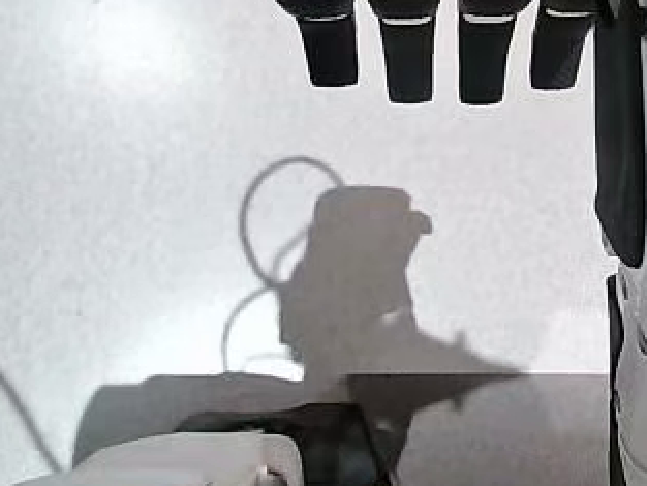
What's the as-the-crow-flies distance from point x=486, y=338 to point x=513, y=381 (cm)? Roughly 4.0 centimetres
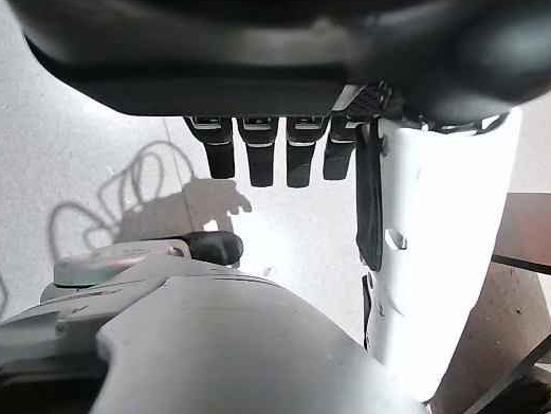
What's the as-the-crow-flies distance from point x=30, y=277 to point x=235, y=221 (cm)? Roughly 31.4 centimetres
